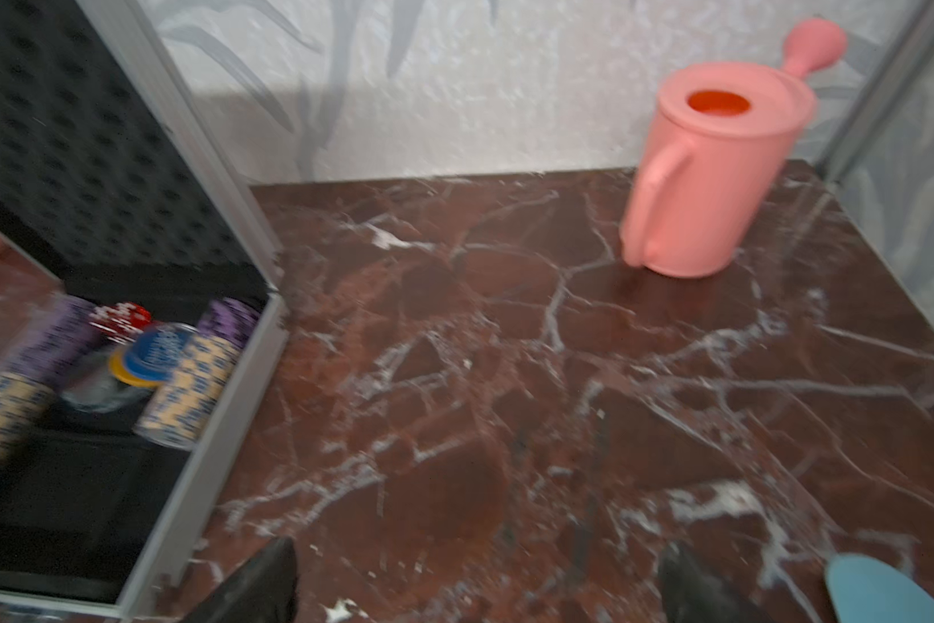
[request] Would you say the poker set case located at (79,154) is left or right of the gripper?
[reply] left
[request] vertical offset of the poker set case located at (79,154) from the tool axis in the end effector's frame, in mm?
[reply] up by 75 mm
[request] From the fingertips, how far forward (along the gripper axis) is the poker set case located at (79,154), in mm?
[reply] 213 mm
